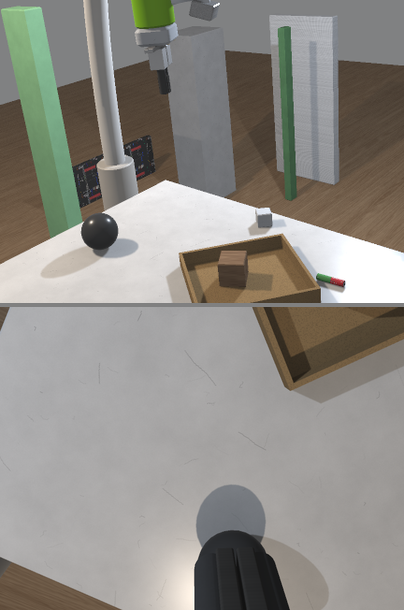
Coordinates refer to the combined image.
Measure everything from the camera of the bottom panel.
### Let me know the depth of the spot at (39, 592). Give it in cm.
About 142.6 cm from the camera.

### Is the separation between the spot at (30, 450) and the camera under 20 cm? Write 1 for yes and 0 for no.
0

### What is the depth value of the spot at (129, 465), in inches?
The camera is 16.4 in from the spot at (129, 465).

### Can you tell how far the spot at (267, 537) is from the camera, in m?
Estimated at 0.442 m.

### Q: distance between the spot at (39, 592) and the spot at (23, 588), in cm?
Estimated: 5.0 cm.

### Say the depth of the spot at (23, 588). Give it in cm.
Depth: 142.1 cm.

